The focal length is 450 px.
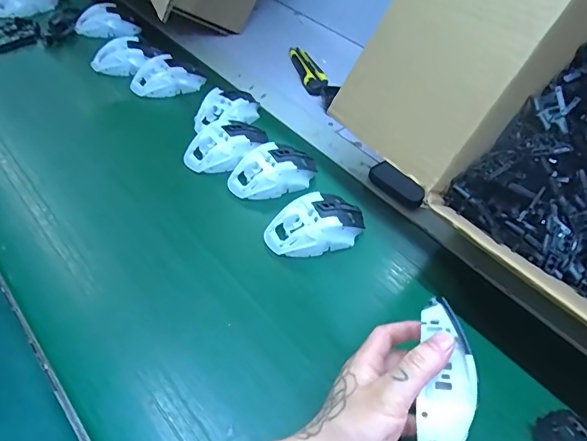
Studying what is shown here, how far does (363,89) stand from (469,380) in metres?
0.310

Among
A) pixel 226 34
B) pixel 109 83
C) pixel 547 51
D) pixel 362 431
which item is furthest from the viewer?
pixel 226 34

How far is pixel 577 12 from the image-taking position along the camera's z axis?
14.43 inches

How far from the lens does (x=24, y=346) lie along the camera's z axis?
392 millimetres

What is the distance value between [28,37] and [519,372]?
0.857 metres

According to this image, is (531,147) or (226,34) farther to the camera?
(226,34)

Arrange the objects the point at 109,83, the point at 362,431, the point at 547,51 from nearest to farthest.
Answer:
the point at 362,431 → the point at 547,51 → the point at 109,83

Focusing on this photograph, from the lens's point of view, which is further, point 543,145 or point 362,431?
point 543,145

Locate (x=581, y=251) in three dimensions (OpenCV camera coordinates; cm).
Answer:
(26.3, 2.8, 41.1)

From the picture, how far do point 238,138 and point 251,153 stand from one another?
0.031 metres

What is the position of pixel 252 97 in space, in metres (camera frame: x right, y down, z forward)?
(-0.062, -0.183, 0.672)

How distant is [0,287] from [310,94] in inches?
19.63

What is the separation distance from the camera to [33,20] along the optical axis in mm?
780

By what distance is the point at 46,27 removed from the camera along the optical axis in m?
0.815

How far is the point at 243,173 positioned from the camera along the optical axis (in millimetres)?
551

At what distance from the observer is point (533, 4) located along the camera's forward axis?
363 millimetres

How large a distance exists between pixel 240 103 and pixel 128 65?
209 millimetres

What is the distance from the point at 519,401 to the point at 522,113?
266mm

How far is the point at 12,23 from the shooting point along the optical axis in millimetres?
747

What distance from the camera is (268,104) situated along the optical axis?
2.247 feet

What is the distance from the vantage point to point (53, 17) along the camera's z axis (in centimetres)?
81.8

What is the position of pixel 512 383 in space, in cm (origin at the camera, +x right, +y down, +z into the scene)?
(19.2, 14.3, 39.5)

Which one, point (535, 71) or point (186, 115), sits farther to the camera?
point (186, 115)
